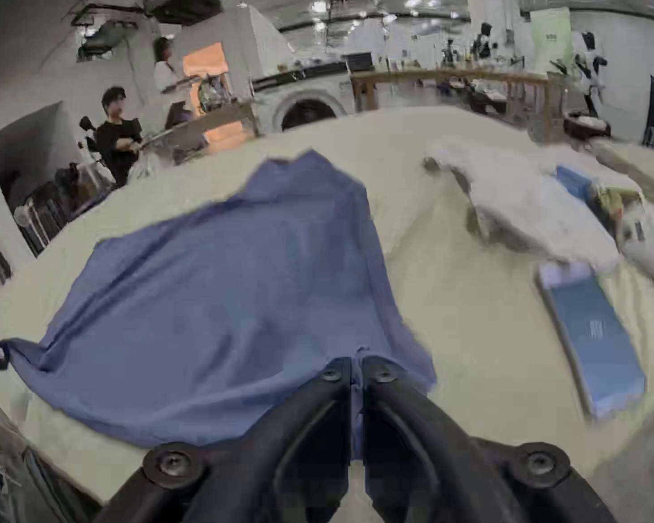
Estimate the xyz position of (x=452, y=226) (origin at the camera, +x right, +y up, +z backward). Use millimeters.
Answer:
(155, 43, -287)

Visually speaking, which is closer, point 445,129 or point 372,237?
point 372,237

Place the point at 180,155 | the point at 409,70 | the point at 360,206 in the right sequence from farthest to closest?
the point at 180,155, the point at 409,70, the point at 360,206

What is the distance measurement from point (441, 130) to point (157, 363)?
780mm

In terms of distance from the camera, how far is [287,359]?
17.4 cm

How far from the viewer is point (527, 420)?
0.401 ft

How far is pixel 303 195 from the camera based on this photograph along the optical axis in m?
0.407

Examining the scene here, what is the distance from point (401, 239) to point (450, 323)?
0.401 ft

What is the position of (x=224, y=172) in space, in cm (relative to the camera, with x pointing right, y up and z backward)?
(-29.5, 24.6, -66.2)

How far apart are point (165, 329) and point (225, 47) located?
270.05 inches

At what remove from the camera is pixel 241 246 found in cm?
33.5

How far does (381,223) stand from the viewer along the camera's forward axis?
322 mm

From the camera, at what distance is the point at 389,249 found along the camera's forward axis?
0.933 feet

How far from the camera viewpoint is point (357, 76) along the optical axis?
123.8cm

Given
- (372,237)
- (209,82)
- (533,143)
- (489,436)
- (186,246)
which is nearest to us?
(489,436)

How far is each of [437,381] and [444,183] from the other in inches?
12.17

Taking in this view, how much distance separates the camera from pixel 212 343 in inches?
9.07

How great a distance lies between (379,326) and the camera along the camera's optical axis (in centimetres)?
20.8

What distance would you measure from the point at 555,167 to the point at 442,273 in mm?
276

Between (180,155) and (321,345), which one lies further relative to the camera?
(180,155)

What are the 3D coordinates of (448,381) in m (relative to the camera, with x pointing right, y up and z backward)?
(0.091, -0.094, -0.167)

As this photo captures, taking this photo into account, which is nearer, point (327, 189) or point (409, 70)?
point (327, 189)

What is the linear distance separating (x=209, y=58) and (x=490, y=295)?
23.882 ft
